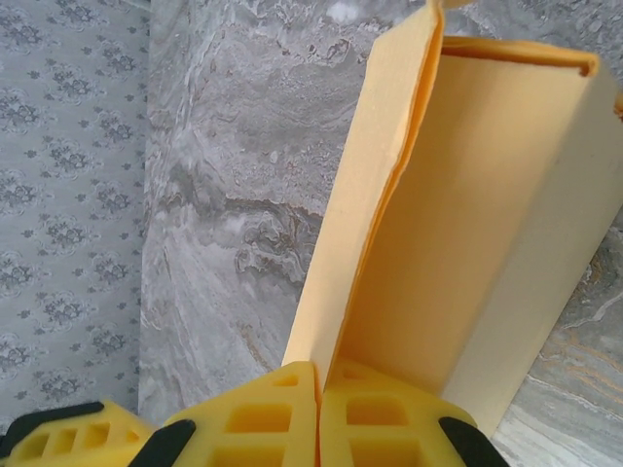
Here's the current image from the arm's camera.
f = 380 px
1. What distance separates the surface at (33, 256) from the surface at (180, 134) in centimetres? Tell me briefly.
~30.0 centimetres
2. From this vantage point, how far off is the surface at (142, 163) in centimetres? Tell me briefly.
Roughly 65.1 centimetres.
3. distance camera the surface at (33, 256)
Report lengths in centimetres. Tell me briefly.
Depth: 55.0 centimetres.
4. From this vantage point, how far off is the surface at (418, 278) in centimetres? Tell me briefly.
The depth is 8.1 centimetres.
